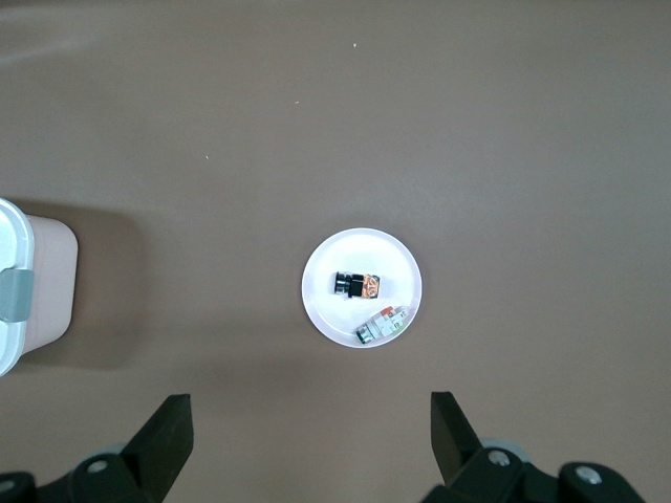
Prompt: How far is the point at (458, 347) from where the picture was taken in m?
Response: 0.639m

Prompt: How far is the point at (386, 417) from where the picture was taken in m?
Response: 0.641m

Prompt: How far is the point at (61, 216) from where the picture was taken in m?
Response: 0.652m

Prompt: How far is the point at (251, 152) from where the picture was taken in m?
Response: 0.646m

